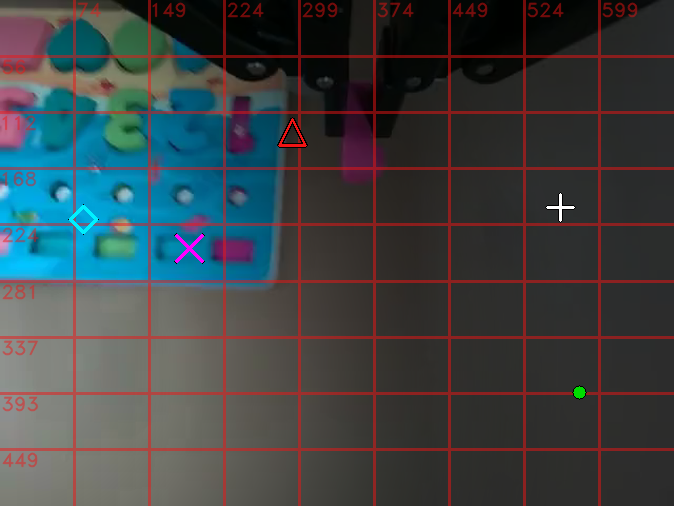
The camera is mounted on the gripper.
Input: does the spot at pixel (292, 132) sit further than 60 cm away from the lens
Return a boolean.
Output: false
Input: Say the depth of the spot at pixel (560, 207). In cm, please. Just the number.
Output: 24.9
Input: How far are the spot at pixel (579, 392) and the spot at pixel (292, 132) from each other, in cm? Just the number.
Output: 23.0
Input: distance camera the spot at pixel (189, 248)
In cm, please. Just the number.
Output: 24.5
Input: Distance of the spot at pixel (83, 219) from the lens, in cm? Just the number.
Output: 24.7
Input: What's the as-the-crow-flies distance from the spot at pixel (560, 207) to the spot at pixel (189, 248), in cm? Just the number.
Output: 22.8
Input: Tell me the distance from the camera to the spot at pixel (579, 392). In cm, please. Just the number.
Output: 23.2
